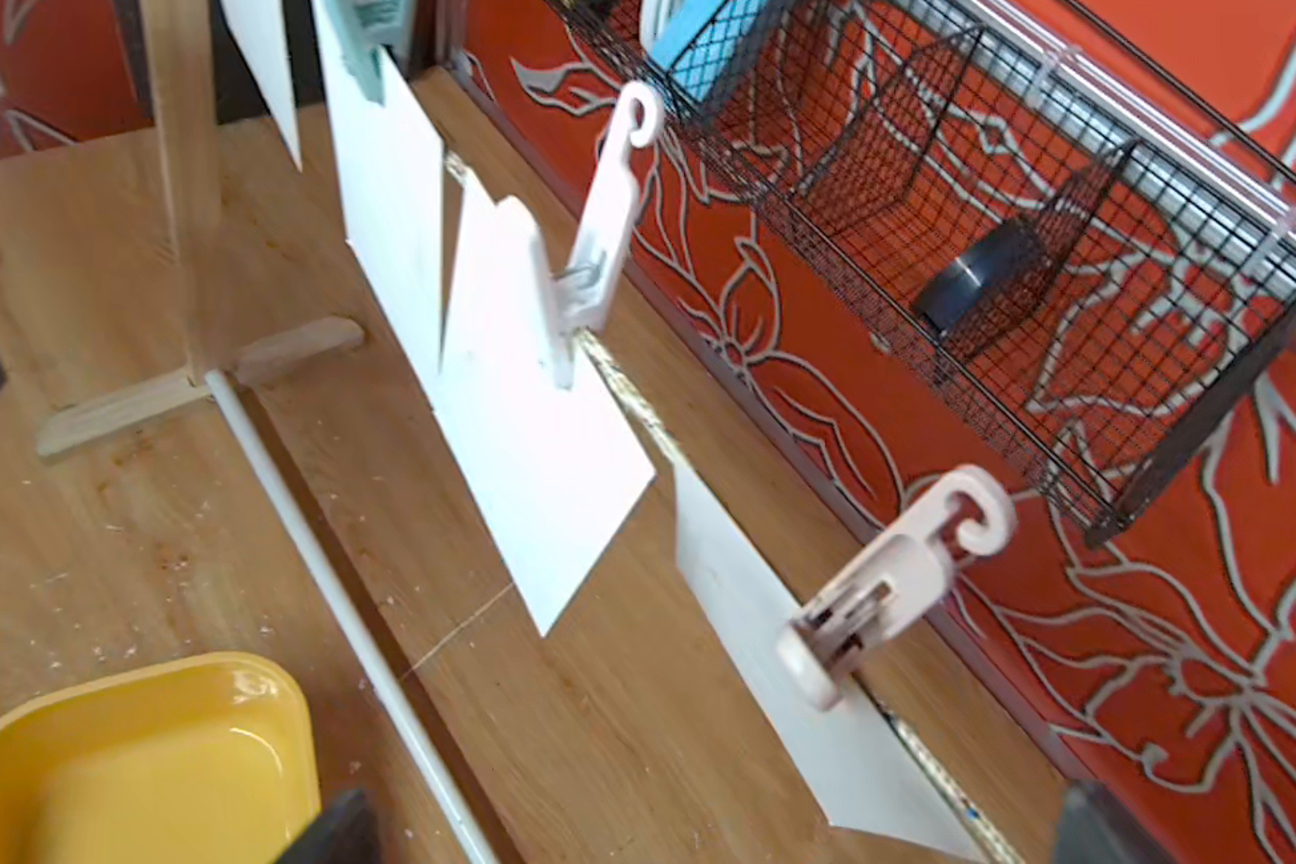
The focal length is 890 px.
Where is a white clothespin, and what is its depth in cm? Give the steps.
Location: (584, 289)
Edges: (552, 363), (653, 91)
Size in the image = sqrt((653 - 552)^2 + (363 - 91)^2) = 290 px
True size ≈ 6.7 cm
Distance from the camera = focal length * true size / size in the image = 890 * 6.7 / 290 = 20.6 cm
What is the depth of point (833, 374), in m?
0.76
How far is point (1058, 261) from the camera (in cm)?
54.5
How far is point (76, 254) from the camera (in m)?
0.72
